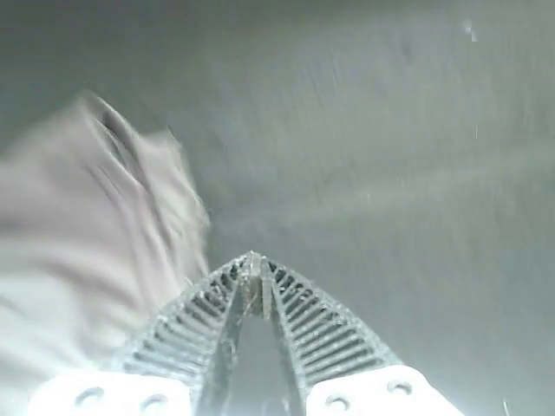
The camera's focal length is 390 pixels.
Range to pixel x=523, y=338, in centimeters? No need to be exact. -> 25
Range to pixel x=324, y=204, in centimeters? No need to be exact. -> 25
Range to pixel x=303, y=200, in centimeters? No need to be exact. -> 25
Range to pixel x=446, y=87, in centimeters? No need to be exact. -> 28
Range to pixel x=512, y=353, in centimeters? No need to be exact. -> 25
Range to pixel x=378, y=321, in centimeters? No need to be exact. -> 24
